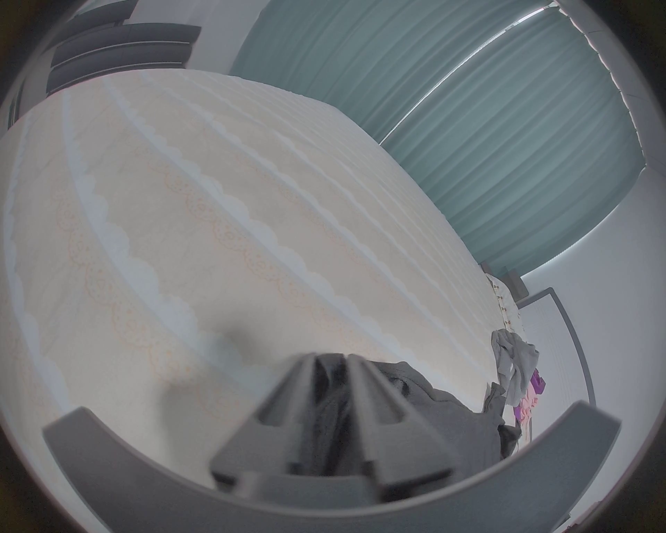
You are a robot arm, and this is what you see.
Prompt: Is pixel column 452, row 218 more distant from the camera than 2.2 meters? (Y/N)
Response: N.

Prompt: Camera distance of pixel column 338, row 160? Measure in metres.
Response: 0.301

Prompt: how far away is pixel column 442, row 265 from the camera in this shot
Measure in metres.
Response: 0.376

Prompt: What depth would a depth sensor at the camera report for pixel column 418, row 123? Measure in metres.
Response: 0.949

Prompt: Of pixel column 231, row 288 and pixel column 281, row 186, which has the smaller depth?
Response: pixel column 231, row 288

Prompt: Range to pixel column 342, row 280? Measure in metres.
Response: 0.154

